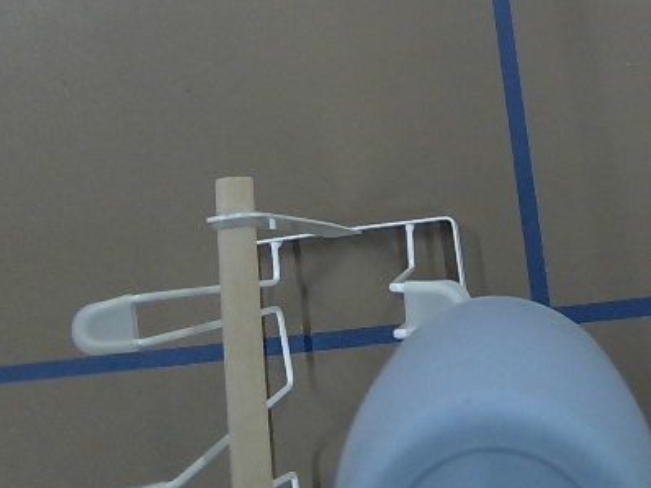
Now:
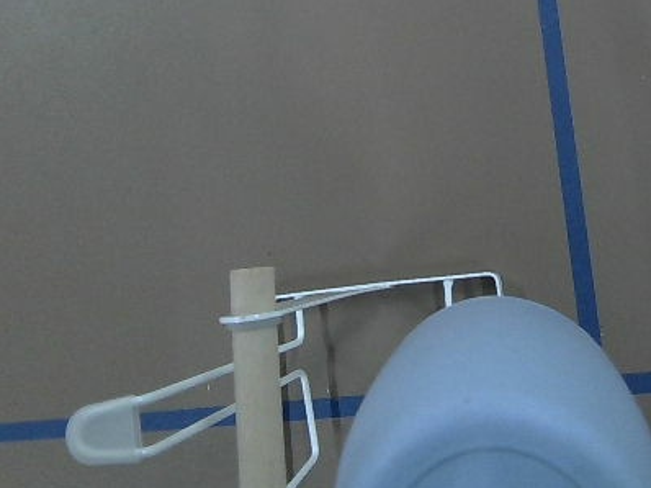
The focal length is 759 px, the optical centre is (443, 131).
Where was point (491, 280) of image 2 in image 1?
[448, 224]
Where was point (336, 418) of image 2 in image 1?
[309, 352]
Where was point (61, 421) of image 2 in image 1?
[55, 363]
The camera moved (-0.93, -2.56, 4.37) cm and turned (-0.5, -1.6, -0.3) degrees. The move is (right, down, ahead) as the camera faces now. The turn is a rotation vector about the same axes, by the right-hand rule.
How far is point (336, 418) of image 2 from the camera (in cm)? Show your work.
Match in image 1: (309, 352)
Lens distortion: small
With the camera's turn undone = (309, 352) rotated by (0.5, 1.6, 0.3) degrees = (330, 343)
Disparity in y = 343 - 418 = -75 px
Pixels from centre = 343 - 131 = 212 px
Depth = (focal length * move down - pixels from centre * move ahead) / disparity = (759 * (-2.56) - 212 * 4.37) / (-75) = (-1943.04 - 926.44) / (-75) = -2869.48 / (-75) = 38.3 cm
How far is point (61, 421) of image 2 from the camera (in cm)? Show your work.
Match in image 1: (55, 363)
Lens distortion: small
With the camera's turn undone = (55, 363) rotated by (0.5, 1.6, 0.3) degrees = (81, 351)
Disparity in y = 351 - 421 = -70 px
Pixels from centre = 351 - 131 = 220 px
Depth = (focal length * move down - pixels from centre * move ahead) / disparity = (759 * (-2.56) - 220 * 4.37) / (-70) = (-1943.04 - 961.4) / (-70) = -2904.44 / (-70) = 41.5 cm
